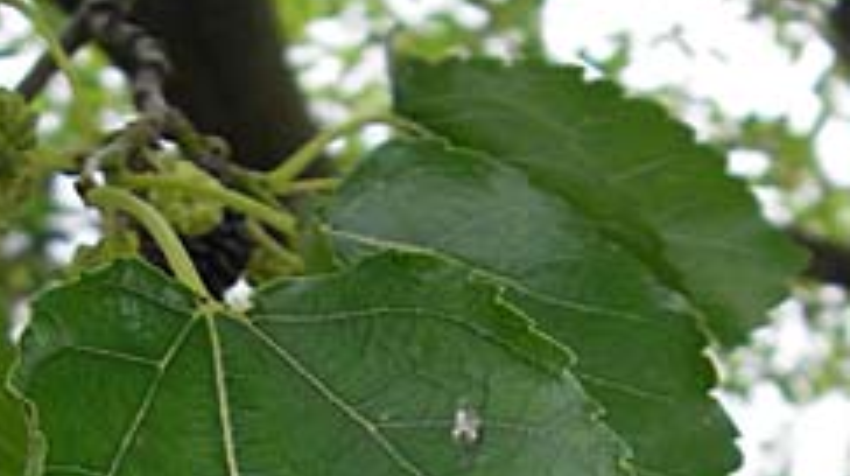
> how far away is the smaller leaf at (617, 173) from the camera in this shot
423 mm.
